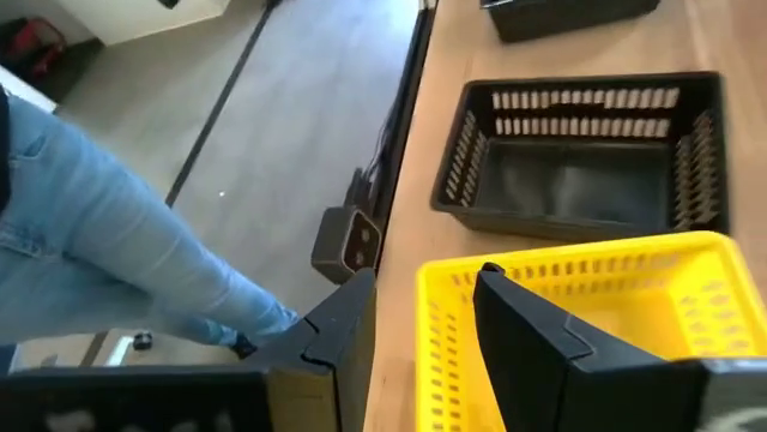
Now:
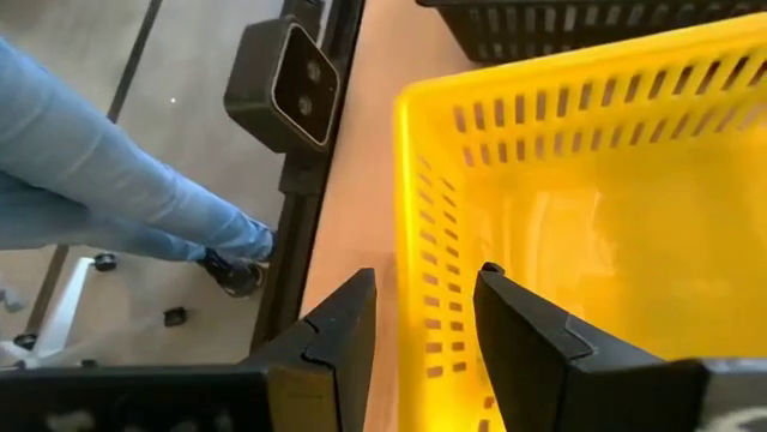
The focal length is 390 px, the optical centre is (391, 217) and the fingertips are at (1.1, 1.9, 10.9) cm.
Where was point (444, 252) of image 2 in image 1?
[446, 363]
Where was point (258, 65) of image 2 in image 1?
[334, 237]
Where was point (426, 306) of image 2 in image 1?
[432, 399]
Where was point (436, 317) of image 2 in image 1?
[439, 407]
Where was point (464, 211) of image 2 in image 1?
[461, 334]
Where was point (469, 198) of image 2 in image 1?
[465, 328]
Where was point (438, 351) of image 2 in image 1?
[440, 428]
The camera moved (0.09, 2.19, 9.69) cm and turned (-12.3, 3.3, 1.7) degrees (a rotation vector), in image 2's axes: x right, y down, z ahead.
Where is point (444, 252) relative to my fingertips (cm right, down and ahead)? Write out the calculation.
Same point in image 1: (446, 363)
Lens distortion: small
Corrected for the turn = (446, 363) rotated by (12.3, -3.3, -1.7) degrees = (424, 272)
Shift in x = 424 - 444 = -20 px
Pixels from centre = 424 - 391 = 33 px
Depth = (focal length * move right - pixels from centre * move ahead) / shift = (390 * 0.09 - 33 * 9.69) / (-20) = (35.1 - 319.77) / (-20) = -284.67 / (-20) = 14.2 cm
Right of the camera = (x - centre x) * depth / focal length = (444 - 391) * 14.2 / 390 = 1.9 cm
Down from the camera = (y - centre y) * depth / focal length = (252 - 217) * 14.2 / 390 = 1.3 cm
From the fingertips = (right, down, depth) - fingertips = (1.9, 1.3, 14.2) - (1.1, 1.9, 10.9) = (0.8, -0.6, 3.3) cm
Between the fingers? no
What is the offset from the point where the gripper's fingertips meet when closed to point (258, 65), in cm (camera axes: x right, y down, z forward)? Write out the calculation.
Same point in image 1: (334, 237)
Lens distortion: small
Corrected for the turn = (334, 237) rotated by (12.3, -3.3, -1.7) degrees = (309, 155)
Shift in y = 155 - 65 = 90 px
Pixels from centre = 155 - 217 = -62 px
Depth = (focal length * move down - pixels from centre * move ahead) / shift = (390 * 2.19 - (-62) * 9.69) / 90 = (854.1 - (-600.78)) / 90 = 1454.88 / 90 = 16.2 cm
Right of the camera = (x - centre x) * depth / focal length = (258 - 391) * 16.2 / 390 = -5.5 cm
Down from the camera = (y - centre y) * depth / focal length = (65 - 217) * 16.2 / 390 = -6.3 cm
From the fingertips = (right, down, depth) - fingertips = (-5.5, -6.3, 16.2) - (1.1, 1.9, 10.9) = (-6.6, -8.2, 5.3) cm
Between the fingers? no
